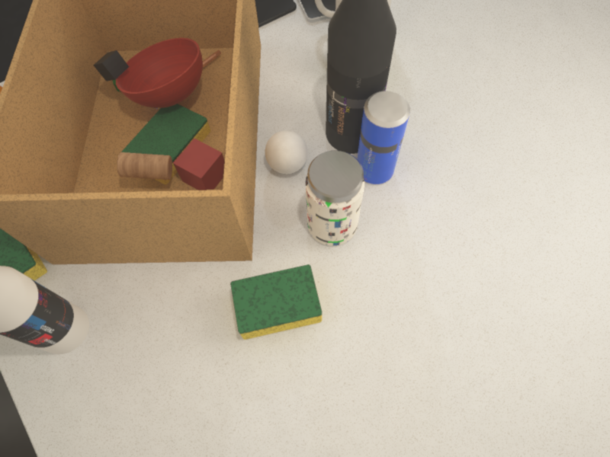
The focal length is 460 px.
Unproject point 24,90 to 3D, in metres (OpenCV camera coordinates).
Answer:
(-0.326, -0.161, 0.540)

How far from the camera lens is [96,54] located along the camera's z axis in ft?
2.378

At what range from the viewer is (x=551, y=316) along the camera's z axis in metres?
0.559

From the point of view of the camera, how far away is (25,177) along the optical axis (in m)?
0.539

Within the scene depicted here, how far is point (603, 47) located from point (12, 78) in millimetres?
843

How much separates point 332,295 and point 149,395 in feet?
0.796

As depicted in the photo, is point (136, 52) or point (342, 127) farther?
point (136, 52)

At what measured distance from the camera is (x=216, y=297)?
580mm

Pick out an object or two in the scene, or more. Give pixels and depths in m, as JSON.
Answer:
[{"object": "block", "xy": [200, 166], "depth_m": 0.606}, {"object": "bowl", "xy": [162, 71], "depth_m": 0.695}, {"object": "can", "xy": [382, 135], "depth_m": 0.539}, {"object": "sponge", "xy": [276, 302], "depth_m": 0.536}]

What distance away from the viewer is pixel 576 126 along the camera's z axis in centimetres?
67.7

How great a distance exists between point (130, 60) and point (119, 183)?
181 millimetres

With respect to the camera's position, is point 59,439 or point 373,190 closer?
point 59,439

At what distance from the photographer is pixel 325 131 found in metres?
0.672

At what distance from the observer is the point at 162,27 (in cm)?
72.1

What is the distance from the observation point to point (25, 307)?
44.6 cm

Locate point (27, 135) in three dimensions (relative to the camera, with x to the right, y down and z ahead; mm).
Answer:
(-325, -108, 544)

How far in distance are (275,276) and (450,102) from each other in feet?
1.269

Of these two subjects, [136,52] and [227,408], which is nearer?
[227,408]
